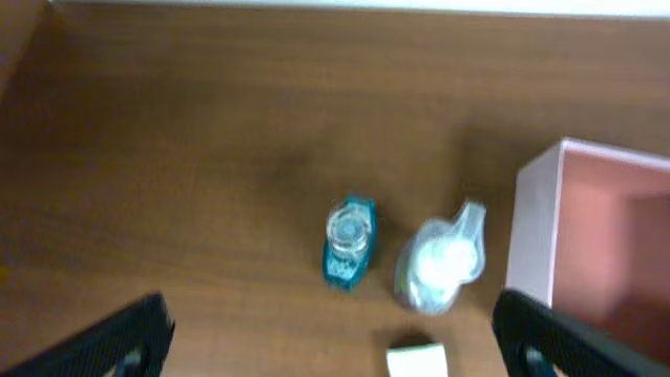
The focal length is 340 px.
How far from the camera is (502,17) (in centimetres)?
49.2

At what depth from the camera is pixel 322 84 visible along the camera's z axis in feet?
1.57

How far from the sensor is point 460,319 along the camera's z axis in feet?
1.23

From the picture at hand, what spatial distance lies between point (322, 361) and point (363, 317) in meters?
0.07

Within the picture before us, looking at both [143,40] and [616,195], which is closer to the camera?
[616,195]

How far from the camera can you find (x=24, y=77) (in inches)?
20.27

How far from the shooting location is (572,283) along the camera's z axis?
37.7cm

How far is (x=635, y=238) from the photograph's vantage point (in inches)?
15.15

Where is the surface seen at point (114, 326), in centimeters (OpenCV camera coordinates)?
(-4.7, 3.0, 7.3)

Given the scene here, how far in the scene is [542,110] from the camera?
1.457ft

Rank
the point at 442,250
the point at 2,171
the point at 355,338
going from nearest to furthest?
the point at 442,250 → the point at 355,338 → the point at 2,171

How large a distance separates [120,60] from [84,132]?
0.404 feet

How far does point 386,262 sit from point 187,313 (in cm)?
24.1

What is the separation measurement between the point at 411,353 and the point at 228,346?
0.20m

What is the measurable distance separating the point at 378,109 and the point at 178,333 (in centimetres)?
37.0

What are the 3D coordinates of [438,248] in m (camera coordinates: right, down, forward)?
(0.084, 0.048, 0.274)

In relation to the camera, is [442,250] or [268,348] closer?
[442,250]

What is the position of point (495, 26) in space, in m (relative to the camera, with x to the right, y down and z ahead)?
(0.232, -0.235, 0.488)

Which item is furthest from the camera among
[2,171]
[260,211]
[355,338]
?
[2,171]

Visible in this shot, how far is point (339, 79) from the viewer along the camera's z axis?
0.48 meters

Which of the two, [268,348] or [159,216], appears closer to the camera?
[268,348]

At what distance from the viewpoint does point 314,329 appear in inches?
15.09

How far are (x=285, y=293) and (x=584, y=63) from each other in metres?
0.50
